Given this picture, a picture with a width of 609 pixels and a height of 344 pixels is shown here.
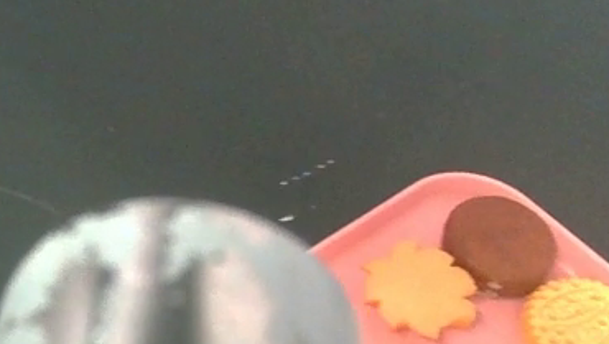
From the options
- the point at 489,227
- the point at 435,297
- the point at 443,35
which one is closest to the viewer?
the point at 435,297

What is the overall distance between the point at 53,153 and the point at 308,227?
12.6 centimetres

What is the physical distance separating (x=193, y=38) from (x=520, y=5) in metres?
0.192

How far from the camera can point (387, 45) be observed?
413 millimetres

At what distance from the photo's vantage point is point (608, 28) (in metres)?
0.445

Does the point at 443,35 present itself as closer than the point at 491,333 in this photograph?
No

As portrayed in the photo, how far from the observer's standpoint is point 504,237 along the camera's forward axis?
0.310 m

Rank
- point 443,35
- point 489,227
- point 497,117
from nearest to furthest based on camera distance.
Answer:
1. point 489,227
2. point 497,117
3. point 443,35

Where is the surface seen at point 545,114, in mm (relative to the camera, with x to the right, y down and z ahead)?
(118, -28, 392)

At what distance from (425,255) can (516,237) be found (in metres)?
0.039

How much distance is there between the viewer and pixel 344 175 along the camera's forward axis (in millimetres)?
347

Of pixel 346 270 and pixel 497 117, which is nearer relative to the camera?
pixel 346 270

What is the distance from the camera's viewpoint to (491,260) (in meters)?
0.302

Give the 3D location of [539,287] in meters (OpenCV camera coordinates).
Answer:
(0.092, 0.047, 0.305)

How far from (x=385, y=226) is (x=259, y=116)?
8.8 centimetres

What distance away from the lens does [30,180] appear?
31.8cm

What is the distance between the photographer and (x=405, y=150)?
363mm

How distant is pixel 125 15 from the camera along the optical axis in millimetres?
405

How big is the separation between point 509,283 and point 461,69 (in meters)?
0.147

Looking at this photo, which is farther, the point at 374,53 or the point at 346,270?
the point at 374,53

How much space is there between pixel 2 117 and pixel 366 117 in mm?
183

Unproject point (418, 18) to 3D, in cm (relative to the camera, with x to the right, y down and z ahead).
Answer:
(6.2, -8.6, 43.3)

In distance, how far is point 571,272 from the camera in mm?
321
